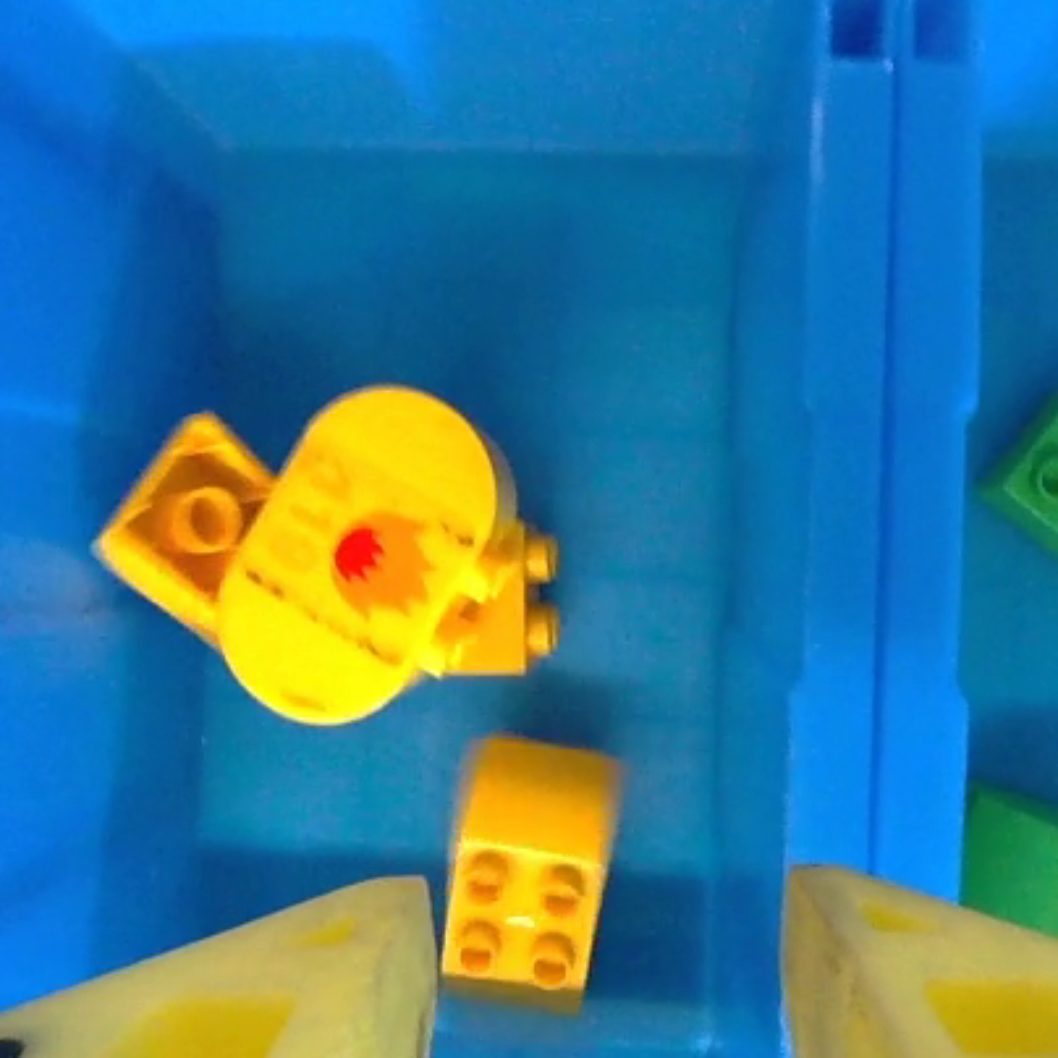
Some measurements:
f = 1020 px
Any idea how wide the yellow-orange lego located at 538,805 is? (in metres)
Probably around 0.032 metres.
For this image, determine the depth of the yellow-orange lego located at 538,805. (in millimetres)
Close to 218 millimetres.
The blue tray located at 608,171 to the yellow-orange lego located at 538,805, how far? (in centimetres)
Straight line: 14.7 centimetres.
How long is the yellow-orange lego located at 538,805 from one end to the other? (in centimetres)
Approximately 5.3 centimetres.
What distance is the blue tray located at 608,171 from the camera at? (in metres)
Estimated at 0.244 metres.
